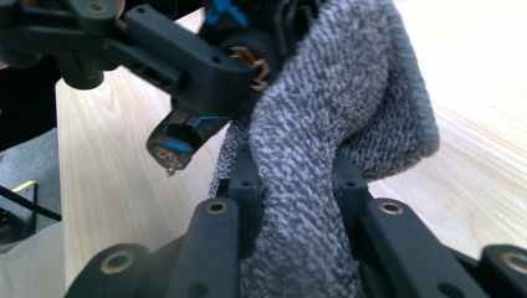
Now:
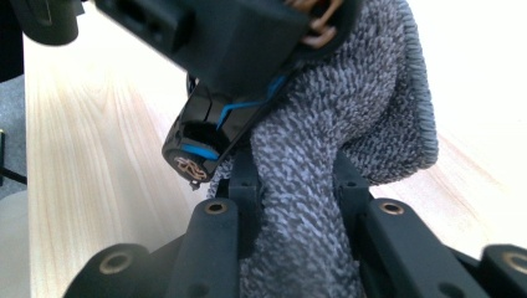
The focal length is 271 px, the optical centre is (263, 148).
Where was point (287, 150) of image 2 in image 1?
moved
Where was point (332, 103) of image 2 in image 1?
moved
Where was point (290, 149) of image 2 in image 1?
moved
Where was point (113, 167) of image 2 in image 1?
[133, 187]
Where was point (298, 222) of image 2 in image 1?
moved
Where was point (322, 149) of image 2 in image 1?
moved
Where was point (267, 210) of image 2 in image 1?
moved
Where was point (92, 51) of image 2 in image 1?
[112, 95]
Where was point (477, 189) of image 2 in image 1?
[457, 169]
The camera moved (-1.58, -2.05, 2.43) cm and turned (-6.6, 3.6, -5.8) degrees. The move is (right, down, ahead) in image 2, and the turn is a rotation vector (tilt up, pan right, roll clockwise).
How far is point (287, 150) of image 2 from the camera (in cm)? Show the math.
Same point in image 1: it moved, so can't triangulate
Depth by eye ≈ 7.7 cm
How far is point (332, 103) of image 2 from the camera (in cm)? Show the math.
Same point in image 1: it moved, so can't triangulate
Depth by eye ≈ 8.0 cm
